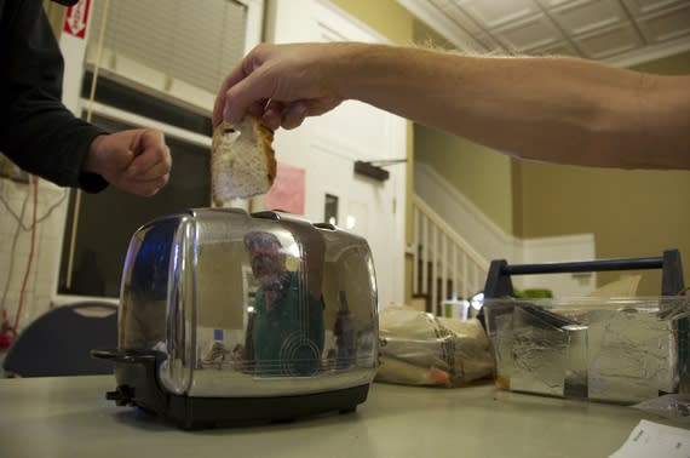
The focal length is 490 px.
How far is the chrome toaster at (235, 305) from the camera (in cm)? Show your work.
Endpoints: (93, 351), (377, 351)
Actual span ≈ 27.8 cm
Span in the image = 377 - 93 = 284 px
Distance = focal length * actual span / span in the image = 490 * 27.8 / 284 = 48.0 cm
